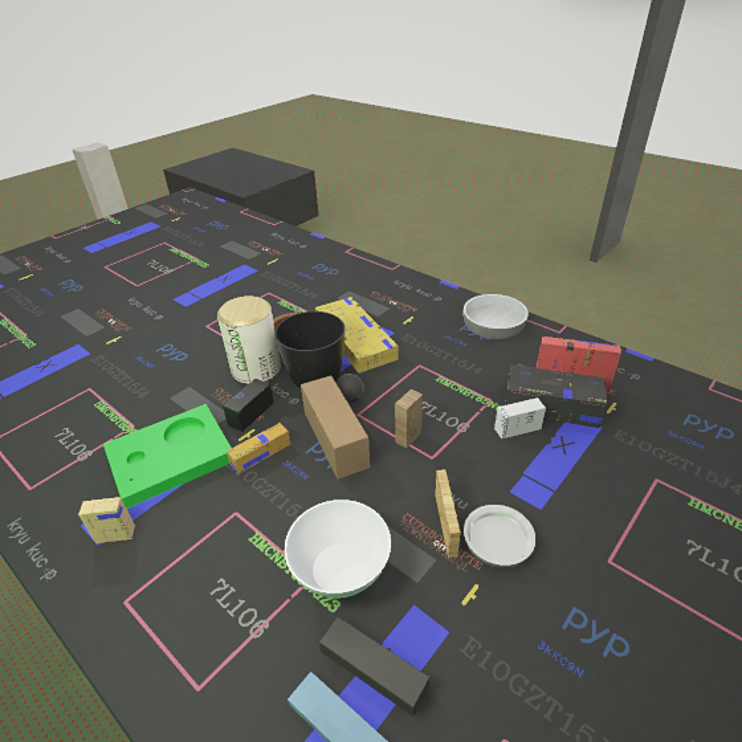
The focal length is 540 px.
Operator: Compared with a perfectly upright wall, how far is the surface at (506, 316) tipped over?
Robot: 89°
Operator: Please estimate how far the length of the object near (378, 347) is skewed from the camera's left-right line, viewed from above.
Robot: 63°
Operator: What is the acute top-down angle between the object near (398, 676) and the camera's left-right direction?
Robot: 34°
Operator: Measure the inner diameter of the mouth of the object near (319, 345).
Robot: 9.4 cm
